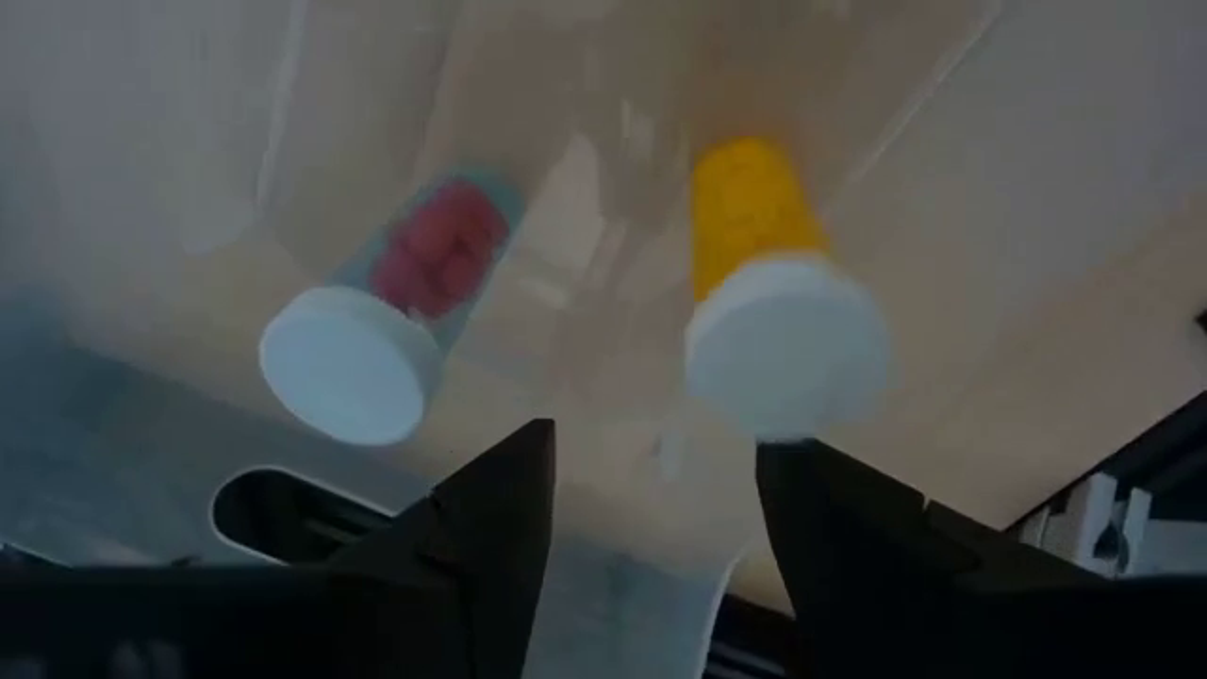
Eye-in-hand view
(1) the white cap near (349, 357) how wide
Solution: roughly 2.7 cm
